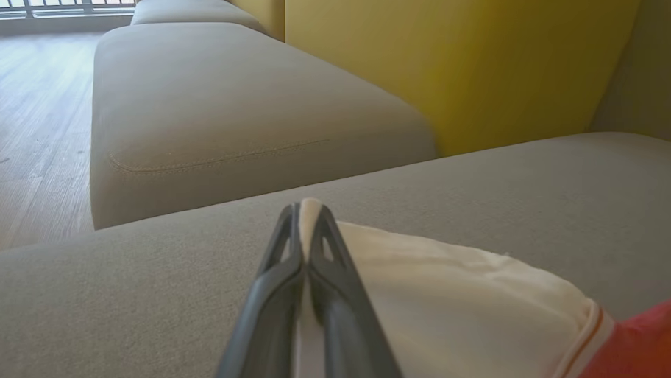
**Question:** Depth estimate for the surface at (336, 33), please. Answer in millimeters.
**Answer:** 1031 mm from the camera.

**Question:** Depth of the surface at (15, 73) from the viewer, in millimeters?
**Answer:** Roughly 1787 mm from the viewpoint.

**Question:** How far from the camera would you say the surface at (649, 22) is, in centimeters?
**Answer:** Maybe 63.3 cm.

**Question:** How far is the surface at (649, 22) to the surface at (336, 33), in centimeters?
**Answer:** Around 68.7 cm, point to point.

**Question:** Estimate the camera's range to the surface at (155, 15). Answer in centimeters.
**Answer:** The camera is 154.4 cm from the surface at (155, 15).

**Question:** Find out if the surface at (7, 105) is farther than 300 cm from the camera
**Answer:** Nope.

